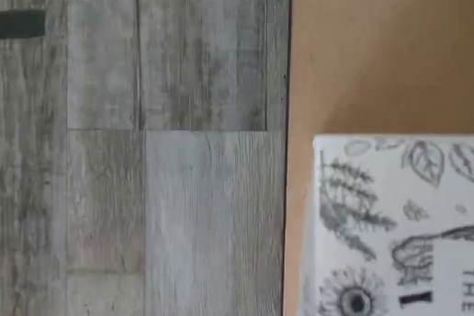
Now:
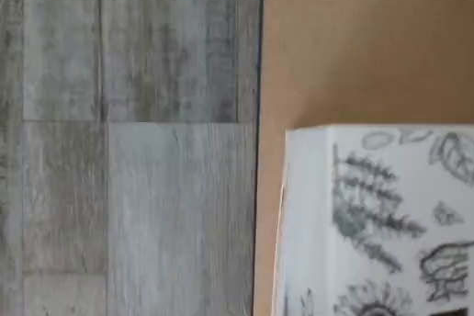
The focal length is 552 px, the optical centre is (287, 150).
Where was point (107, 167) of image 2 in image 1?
[145, 173]
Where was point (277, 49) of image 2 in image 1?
[305, 61]
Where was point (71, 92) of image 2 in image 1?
[111, 102]
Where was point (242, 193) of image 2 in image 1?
[271, 197]
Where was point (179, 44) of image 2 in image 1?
[212, 56]
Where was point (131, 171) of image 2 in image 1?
[167, 176]
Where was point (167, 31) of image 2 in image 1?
[201, 45]
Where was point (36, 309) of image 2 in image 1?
[78, 306]
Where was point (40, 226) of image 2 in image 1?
[83, 228]
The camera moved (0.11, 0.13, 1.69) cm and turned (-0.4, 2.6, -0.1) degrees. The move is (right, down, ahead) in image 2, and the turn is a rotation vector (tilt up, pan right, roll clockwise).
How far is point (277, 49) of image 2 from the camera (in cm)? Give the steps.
Match in image 1: (305, 61)
Lens distortion: small
Without the rotation = (305, 61) rotated by (0.4, -2.6, 0.1) degrees = (280, 57)
Shift in y = 57 - 49 = 8 px, too small to triangulate
Depth ~ 28.0 cm
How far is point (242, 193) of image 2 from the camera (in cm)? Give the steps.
Match in image 1: (271, 197)
Lens distortion: small
Without the rotation = (271, 197) rotated by (0.4, -2.6, 0.1) degrees = (246, 193)
Shift in x = 246 - 242 = 4 px, too small to triangulate
Depth ~ 35.6 cm
